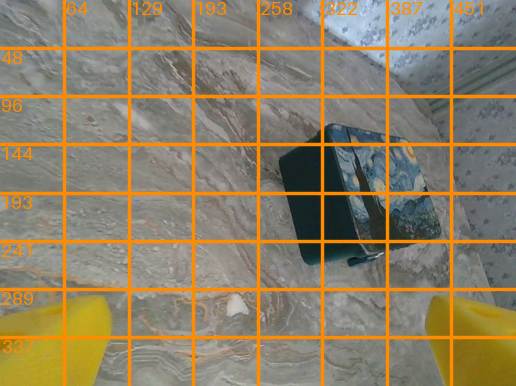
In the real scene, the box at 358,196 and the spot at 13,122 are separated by 27.2 cm, point to point.
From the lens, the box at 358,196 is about 29.5 cm away.
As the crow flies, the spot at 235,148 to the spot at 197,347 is 18.3 cm.
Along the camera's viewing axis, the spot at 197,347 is 23.6 cm out.
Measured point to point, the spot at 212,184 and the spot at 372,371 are 26.1 cm apart.
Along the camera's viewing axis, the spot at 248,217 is 30.7 cm out.
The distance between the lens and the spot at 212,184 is 29.3 cm.
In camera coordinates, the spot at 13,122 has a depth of 21.3 cm.
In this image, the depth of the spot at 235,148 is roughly 32.5 cm.
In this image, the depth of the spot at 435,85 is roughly 73.7 cm.
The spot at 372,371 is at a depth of 33.9 cm.
